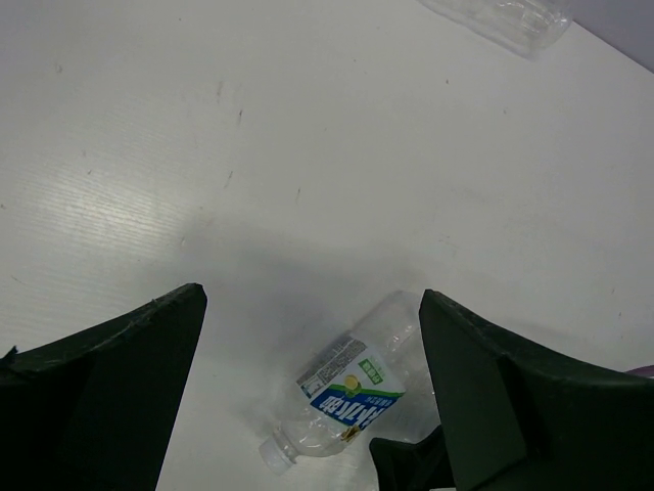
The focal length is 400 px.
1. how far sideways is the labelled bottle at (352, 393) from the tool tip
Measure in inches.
right by 1.1 in
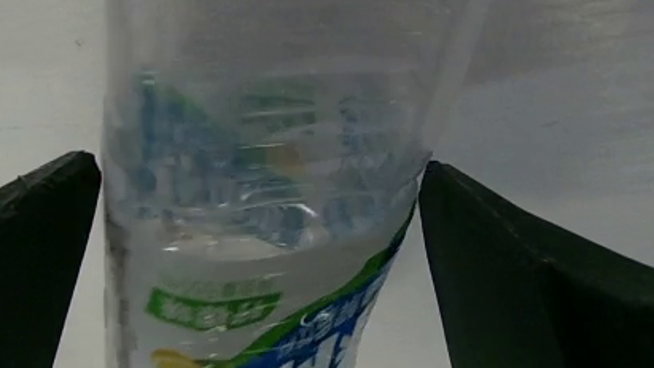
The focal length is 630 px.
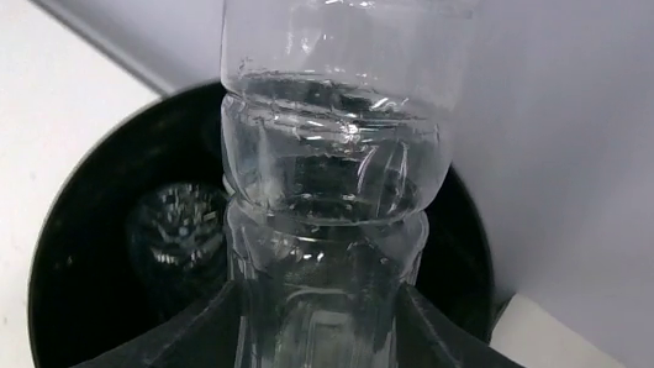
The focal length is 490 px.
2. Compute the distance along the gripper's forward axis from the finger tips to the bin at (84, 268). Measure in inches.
roughly 1.6 in
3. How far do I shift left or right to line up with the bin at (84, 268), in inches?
left by 4.1 in
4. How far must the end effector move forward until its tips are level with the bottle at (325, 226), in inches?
roughly 0.5 in
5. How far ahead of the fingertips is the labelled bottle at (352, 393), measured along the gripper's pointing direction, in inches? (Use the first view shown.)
roughly 1.4 in
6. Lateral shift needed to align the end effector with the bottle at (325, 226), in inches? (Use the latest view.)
right by 0.1 in
